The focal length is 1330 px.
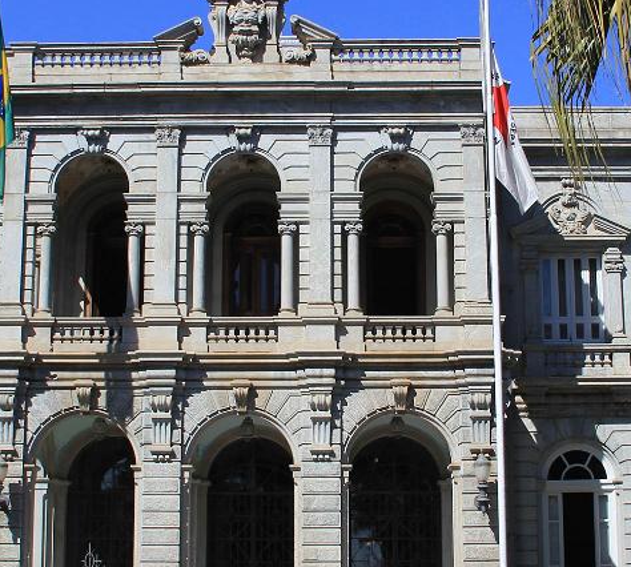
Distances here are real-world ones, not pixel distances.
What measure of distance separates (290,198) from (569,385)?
767 centimetres

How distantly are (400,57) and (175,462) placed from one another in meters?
10.2

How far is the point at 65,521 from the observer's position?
29876 mm

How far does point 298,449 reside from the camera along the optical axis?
2775 cm

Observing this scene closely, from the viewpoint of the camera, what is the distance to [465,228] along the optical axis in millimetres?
28641

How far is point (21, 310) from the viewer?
28544 mm

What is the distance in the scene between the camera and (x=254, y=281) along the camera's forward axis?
32.0 metres

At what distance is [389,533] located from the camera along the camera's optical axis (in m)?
30.3

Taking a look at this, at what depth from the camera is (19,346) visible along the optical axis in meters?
28.3

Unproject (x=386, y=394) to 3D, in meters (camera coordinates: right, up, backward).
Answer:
(1.50, -2.34, -27.93)

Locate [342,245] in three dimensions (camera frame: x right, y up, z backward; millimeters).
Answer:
(596, 827, -28869)

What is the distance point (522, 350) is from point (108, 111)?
1089 centimetres

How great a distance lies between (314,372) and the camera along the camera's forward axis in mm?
27724

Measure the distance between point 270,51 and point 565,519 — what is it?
12.6 meters

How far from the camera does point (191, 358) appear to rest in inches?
1104

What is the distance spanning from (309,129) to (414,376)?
5903 millimetres

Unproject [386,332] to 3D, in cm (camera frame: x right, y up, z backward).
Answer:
(153, -104, -2843)

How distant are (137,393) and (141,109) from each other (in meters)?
6.35
